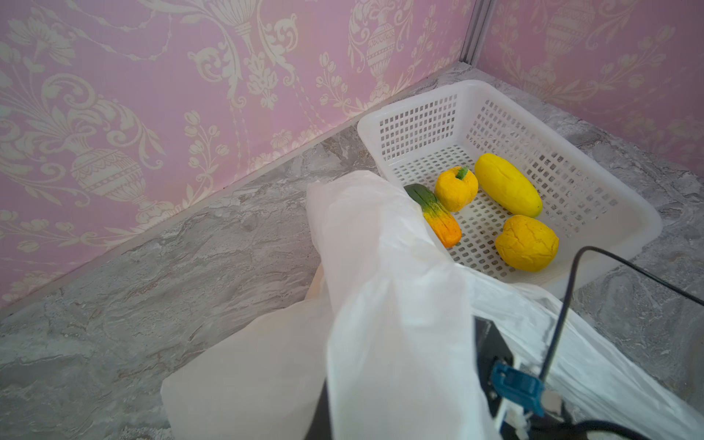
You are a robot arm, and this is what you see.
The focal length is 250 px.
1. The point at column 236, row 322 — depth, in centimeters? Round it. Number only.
37
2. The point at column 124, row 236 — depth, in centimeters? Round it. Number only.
47
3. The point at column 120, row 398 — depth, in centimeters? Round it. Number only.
33
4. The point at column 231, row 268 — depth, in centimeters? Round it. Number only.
41
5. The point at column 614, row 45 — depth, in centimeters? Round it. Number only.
50
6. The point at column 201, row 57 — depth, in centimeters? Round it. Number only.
37
